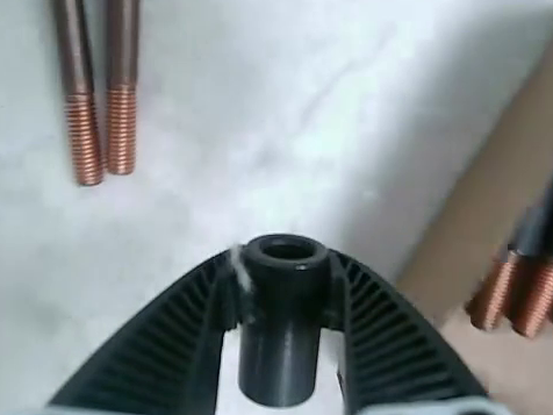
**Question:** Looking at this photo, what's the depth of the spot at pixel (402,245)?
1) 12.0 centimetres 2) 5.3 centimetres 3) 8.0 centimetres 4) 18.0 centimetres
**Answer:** 4

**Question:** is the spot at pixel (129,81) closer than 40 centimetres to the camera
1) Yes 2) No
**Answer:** 1

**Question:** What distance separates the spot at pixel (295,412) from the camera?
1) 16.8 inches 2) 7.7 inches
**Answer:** 2

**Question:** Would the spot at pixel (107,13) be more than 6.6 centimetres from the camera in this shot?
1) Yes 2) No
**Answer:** 1

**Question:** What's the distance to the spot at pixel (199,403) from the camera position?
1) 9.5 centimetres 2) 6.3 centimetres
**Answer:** 1

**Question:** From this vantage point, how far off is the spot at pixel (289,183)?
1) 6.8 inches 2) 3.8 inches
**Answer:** 1

